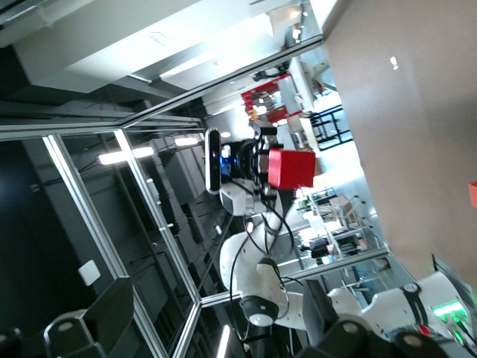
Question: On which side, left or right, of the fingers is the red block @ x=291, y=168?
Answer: right

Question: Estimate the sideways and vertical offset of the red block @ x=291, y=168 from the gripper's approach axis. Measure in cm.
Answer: right 7.7 and up 5.1

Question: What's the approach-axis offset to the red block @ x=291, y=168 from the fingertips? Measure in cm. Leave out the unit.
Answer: 20.5

